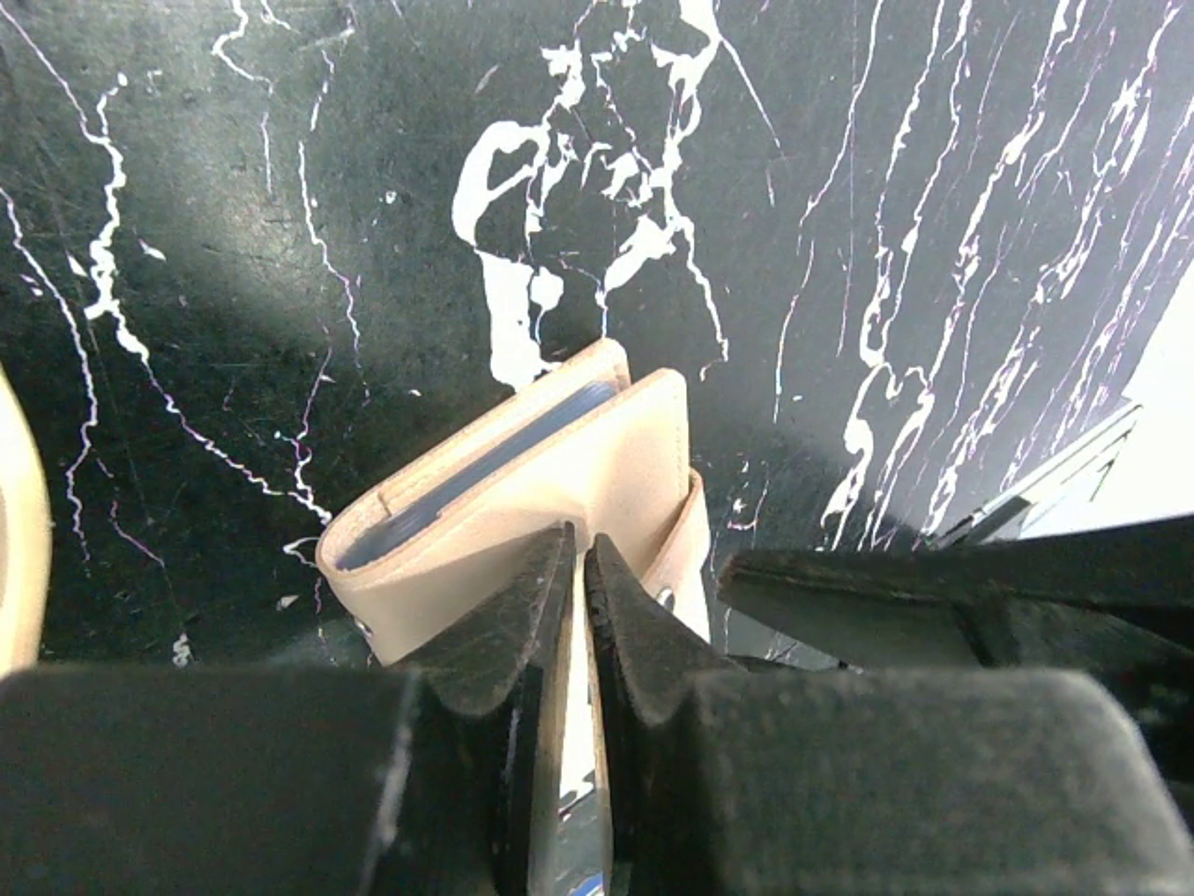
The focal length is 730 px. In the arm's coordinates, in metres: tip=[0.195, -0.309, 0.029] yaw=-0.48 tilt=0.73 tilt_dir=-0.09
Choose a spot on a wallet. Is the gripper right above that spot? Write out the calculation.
Wallet: at (586, 448)
Spot straight below the gripper: (525, 505)
Offset right in the image: about 0.003 m
Offset up in the image: about 0.023 m
Image right, in the arm's axes = (cos(yaw), sin(yaw)) = (cos(-0.48), sin(-0.48)) = (0.887, -0.462)
Image up, in the arm's axes = (-sin(yaw), cos(yaw)) = (0.462, 0.887)
Move = offset right * image right + offset up * image up = 0.003 * (0.887, -0.462) + 0.023 * (0.462, 0.887) = (0.013, 0.019) m
Target = tip + move = (0.195, -0.309) + (0.013, 0.019) = (0.208, -0.290) m
Distance to move = sqrt(0.013^2 + 0.019^2) = 0.023 m
Lined up (within 0.02 m)? 0.023 >= 0.02, so no
